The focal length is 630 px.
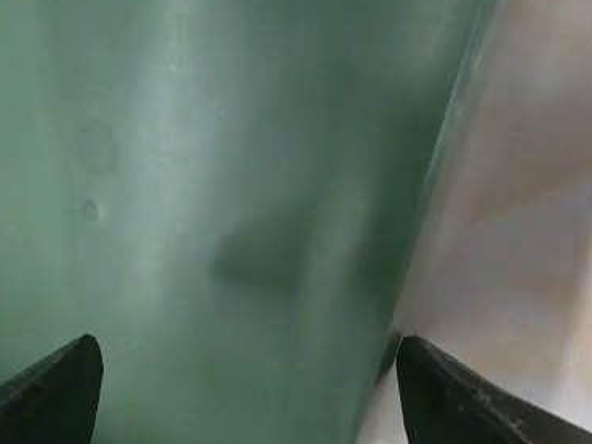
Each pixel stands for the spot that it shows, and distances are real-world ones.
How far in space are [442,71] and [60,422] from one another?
4.04 inches

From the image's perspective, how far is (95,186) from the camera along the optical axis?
16.9 cm

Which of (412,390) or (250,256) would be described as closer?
(412,390)

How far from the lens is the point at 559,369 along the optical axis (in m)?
0.143

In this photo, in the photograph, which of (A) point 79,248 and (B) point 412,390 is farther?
(A) point 79,248

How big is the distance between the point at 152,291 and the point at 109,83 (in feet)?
0.187

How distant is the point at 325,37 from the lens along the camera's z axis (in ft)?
0.448

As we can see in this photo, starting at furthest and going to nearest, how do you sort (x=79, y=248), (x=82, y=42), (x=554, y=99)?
(x=79, y=248), (x=82, y=42), (x=554, y=99)

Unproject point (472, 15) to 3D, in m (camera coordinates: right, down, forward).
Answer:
(0.035, -0.041, 0.128)

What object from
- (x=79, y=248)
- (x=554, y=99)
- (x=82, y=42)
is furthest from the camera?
(x=79, y=248)

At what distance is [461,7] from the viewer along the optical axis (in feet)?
0.419

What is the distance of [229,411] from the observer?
17.9 centimetres

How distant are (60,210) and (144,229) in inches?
1.11

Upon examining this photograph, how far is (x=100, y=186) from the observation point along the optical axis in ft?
0.553

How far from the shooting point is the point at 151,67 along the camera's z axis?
0.499ft

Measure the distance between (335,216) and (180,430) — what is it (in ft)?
0.287

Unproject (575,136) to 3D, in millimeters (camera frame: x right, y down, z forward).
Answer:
(55, -17, 127)

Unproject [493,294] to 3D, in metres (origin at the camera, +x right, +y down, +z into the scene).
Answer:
(0.044, 0.017, 0.143)

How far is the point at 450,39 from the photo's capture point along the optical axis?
130 millimetres

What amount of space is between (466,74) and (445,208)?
0.029 metres

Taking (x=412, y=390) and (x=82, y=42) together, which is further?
(x=82, y=42)

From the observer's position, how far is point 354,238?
5.92 inches

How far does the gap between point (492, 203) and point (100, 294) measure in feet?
0.366
